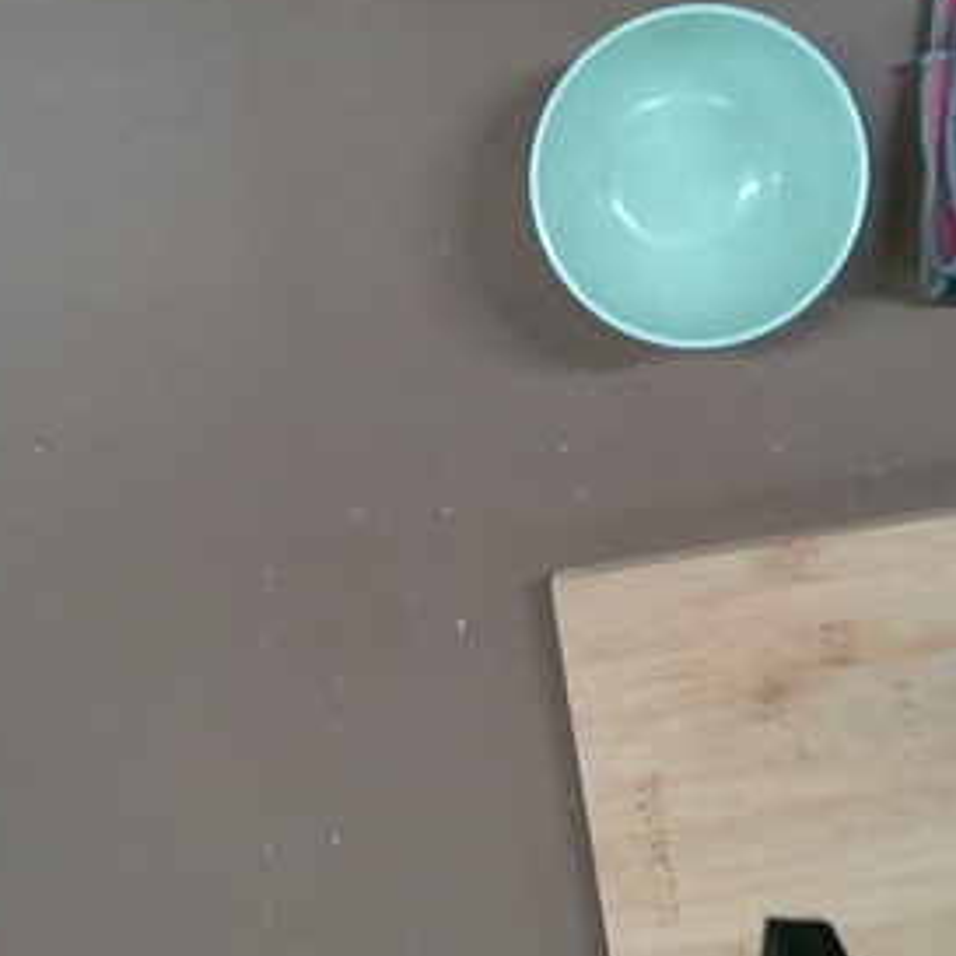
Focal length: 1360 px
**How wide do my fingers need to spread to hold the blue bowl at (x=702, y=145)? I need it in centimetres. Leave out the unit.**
11.9

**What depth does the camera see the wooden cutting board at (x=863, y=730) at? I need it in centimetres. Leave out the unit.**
54.9

